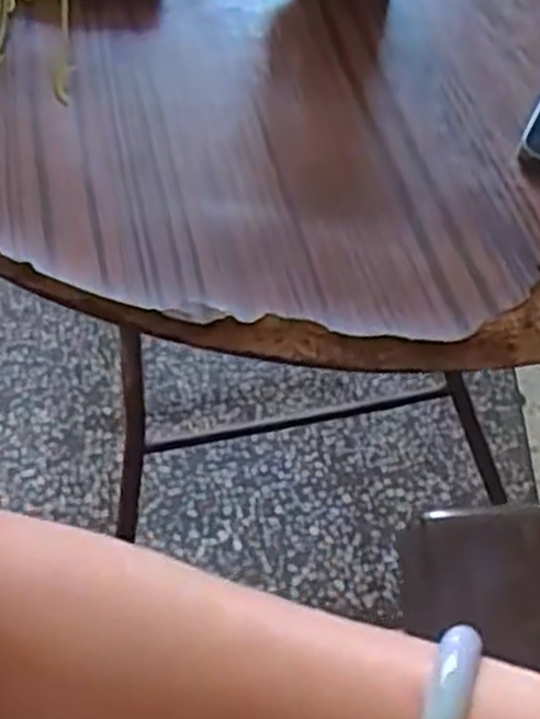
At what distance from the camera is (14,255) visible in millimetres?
465

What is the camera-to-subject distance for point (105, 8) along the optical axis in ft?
1.889

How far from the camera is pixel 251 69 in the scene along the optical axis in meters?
0.566

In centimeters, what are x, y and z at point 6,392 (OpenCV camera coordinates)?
(-37.7, 4.3, 127.0)

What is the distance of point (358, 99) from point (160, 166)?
0.497ft

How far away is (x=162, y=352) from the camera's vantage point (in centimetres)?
129.6

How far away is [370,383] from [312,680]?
104.8cm

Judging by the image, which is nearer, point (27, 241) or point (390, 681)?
point (390, 681)

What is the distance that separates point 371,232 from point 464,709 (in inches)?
11.06

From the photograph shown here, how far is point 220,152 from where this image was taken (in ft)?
1.687

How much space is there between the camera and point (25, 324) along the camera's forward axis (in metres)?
1.327

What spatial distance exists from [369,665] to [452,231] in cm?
28.6

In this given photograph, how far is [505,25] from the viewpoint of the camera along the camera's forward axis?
612 mm

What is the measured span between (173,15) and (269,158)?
6.11 inches

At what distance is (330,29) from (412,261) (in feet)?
0.722

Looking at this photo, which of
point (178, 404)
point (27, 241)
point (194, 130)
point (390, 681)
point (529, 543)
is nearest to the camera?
point (390, 681)

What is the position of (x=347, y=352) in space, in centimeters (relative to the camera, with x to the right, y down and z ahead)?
(4.2, -0.5, 46.4)

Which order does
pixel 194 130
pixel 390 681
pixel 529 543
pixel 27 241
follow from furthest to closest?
pixel 194 130 > pixel 27 241 > pixel 529 543 > pixel 390 681

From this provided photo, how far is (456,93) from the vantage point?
0.556 metres

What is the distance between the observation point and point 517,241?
0.501 metres

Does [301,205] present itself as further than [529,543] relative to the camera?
Yes

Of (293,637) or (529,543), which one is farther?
(529,543)

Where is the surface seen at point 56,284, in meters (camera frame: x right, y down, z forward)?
(-0.115, -0.042, 0.470)
